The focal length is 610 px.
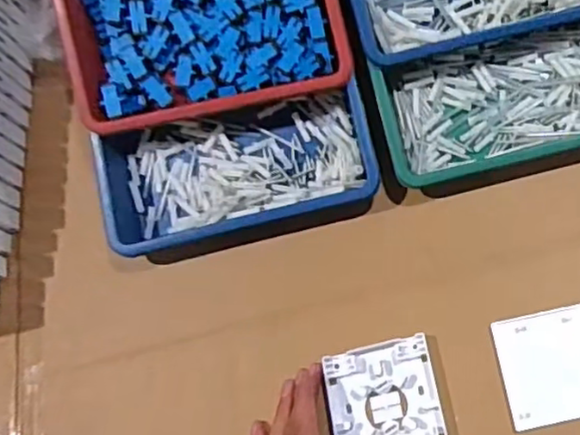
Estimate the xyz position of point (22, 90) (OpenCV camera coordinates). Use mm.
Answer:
(-254, -131, 682)

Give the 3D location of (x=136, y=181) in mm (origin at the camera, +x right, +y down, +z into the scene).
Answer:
(-131, -36, 608)

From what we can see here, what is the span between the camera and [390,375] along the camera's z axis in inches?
19.79

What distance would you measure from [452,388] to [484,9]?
340 millimetres

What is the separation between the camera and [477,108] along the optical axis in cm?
54.4

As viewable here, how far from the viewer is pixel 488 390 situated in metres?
0.478

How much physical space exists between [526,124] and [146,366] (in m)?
0.399

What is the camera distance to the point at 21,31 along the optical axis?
68.9 centimetres

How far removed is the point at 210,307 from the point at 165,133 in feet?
0.550

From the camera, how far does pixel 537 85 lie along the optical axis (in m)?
0.533

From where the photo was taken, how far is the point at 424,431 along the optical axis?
1.575ft

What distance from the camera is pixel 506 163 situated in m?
0.534

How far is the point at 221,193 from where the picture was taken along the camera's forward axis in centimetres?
58.4

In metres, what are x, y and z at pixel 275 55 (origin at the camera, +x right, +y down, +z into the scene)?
(-0.008, -0.149, 0.565)

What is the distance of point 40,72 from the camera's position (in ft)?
2.281

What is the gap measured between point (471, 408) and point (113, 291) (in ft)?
1.078

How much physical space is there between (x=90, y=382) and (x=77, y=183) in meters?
0.188

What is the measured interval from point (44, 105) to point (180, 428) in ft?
1.155
